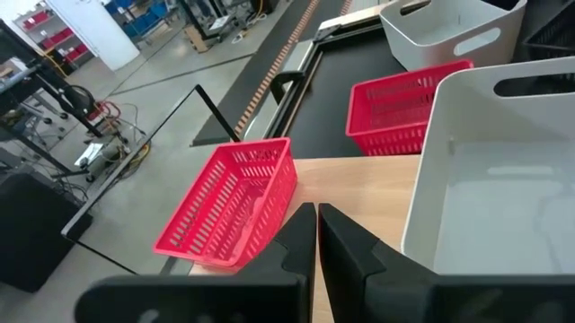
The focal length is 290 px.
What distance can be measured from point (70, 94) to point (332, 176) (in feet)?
11.096

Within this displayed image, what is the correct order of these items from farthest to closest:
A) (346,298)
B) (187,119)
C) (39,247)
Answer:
(187,119), (39,247), (346,298)

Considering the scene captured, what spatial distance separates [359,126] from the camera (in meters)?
0.392

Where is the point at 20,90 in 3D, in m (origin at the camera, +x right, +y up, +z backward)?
(-2.265, 0.623, -2.418)

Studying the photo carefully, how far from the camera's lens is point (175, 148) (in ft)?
8.424

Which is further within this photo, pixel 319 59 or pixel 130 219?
pixel 130 219

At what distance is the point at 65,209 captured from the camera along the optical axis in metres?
2.133

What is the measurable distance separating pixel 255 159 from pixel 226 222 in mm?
86

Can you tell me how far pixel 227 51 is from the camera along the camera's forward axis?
3.725m

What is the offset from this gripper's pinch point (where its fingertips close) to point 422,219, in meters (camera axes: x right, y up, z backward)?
(0.081, -0.019, -0.090)

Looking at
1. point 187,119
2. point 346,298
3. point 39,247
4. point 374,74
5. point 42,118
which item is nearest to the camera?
point 346,298

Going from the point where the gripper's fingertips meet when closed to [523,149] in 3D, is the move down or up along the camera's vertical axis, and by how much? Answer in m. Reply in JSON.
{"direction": "up", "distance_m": 0.032}

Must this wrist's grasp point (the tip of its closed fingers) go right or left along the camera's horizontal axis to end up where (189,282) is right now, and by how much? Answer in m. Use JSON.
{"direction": "left", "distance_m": 0.022}

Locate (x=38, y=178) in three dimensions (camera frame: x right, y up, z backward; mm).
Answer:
(-1775, -104, -2028)

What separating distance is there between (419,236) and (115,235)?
2.333 m

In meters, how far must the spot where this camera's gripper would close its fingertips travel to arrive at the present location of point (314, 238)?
0.033

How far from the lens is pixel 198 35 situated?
4138mm

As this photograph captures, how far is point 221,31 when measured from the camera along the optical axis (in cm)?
419.4

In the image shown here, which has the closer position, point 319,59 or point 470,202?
point 470,202

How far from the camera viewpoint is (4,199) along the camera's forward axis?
1.822m

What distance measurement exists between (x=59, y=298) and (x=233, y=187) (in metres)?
2.173

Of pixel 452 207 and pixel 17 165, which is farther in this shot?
pixel 17 165

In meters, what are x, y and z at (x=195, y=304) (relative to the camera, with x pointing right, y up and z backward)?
(-0.012, -0.017, -0.035)

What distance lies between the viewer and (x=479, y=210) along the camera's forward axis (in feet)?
0.785

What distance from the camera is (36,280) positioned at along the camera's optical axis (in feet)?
6.408

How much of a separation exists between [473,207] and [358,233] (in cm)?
21.4

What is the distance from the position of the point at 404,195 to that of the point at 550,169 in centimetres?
11.5
